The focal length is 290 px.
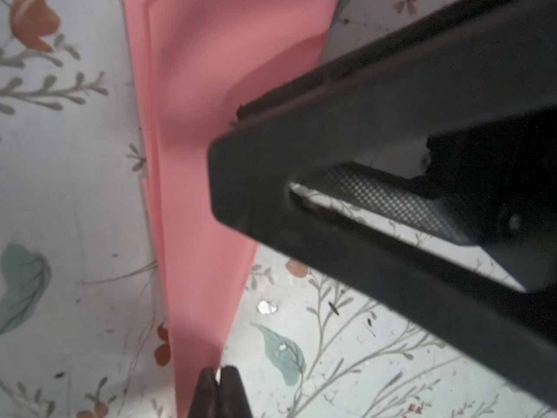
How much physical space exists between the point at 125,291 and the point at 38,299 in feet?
0.078

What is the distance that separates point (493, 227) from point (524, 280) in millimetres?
16

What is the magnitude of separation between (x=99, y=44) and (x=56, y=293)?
0.218 ft

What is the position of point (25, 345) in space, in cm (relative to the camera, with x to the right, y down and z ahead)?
(-7.4, 3.7, 7.2)

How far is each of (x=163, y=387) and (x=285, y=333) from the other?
4.7 centimetres

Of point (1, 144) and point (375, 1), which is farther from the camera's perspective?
point (375, 1)

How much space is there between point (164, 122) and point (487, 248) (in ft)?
0.336

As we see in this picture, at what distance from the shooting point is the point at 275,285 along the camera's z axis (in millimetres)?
105

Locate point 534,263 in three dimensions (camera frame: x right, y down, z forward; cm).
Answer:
(6.1, 1.3, 8.6)

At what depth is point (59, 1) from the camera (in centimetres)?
6.6

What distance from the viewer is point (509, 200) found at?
95 millimetres

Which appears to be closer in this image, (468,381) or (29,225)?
(29,225)

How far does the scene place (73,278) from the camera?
75 mm

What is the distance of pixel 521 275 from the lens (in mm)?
89

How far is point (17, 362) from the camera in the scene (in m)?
0.071

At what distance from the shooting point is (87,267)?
7.7cm

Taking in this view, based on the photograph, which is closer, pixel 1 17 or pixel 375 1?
pixel 1 17

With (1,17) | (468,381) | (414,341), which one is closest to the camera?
(1,17)

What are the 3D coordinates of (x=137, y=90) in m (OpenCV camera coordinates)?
(-0.040, -0.031, 0.076)

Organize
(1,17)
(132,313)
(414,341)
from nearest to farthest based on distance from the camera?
(1,17) → (132,313) → (414,341)

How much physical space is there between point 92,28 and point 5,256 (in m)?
0.062

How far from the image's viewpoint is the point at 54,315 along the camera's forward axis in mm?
74

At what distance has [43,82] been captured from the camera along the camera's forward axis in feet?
0.217
